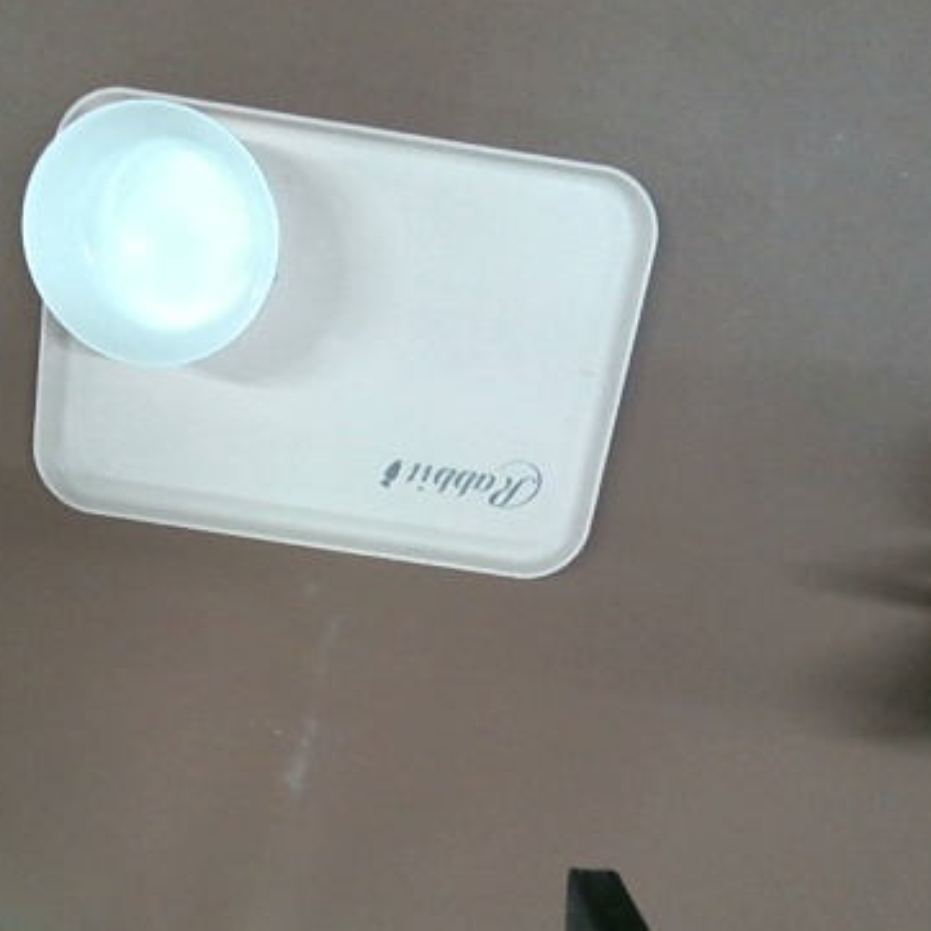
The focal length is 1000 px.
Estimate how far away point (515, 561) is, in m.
0.560
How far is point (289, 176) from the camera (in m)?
0.503
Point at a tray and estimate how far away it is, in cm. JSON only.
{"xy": [420, 389], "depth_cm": 53.4}
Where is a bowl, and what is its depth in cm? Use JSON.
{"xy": [153, 227], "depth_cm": 49.9}
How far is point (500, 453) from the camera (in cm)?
54.3
